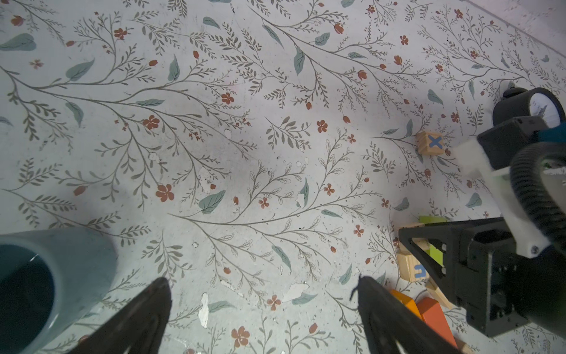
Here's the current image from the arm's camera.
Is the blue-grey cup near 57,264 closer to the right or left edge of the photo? left
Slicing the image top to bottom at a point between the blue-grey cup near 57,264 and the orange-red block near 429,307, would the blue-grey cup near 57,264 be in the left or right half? left
